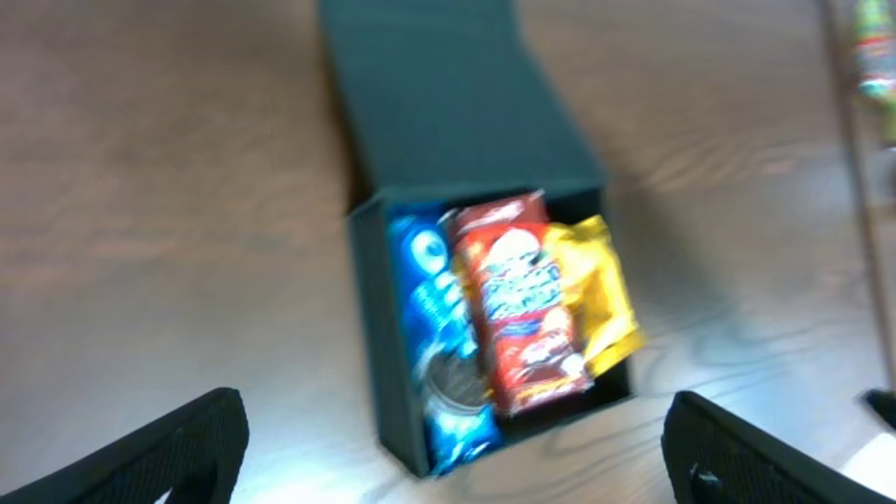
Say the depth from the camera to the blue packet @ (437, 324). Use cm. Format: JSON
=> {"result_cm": 29.8}
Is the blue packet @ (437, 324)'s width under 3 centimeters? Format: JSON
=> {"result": false}
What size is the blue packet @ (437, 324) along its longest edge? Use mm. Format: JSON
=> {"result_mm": 164}
